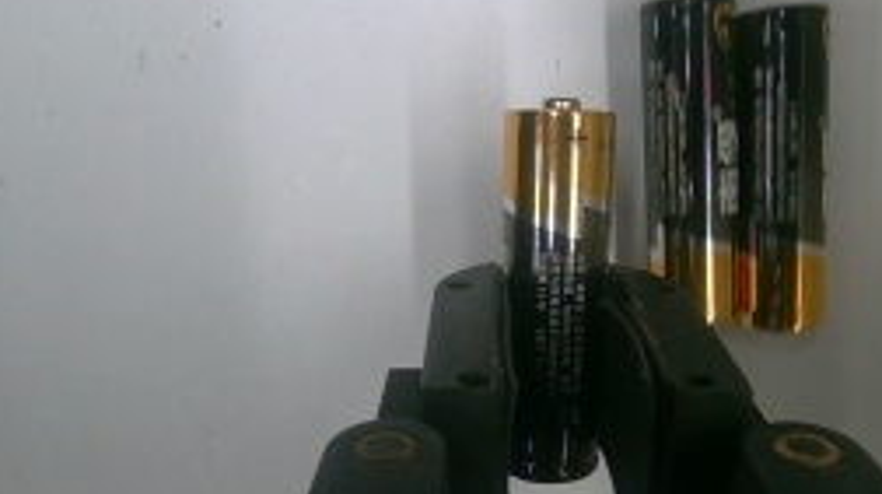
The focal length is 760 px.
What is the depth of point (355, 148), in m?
0.12
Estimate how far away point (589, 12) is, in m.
0.12
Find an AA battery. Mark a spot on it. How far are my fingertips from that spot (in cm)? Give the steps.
Where the fingertips would meet: pixel (552, 355), depth ≈ 11.2 cm
AA battery: pixel (691, 141), depth ≈ 11.1 cm
Forward = object depth - fingertip depth = 11.1 - 11.2 = -0.1 cm
Right of the fingertips ≈ 2.0 cm
Down from the fingertips ≈ -3.1 cm
Distance = √(forward² + right² + down²) = √((-0.1)² + 2.0² + (-3.1)²) = 3.7 cm
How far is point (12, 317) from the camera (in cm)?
12.5
